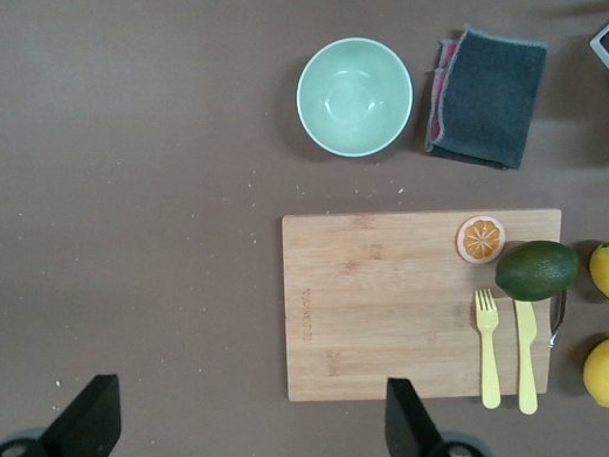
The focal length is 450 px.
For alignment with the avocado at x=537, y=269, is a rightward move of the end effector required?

Yes.

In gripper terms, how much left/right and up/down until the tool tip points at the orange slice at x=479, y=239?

Right: 0.240 m; up: 0.000 m.

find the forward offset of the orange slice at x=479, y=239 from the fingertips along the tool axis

0.363 m.

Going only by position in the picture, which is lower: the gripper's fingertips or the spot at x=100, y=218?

The gripper's fingertips.

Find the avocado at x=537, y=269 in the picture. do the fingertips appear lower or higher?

Lower.

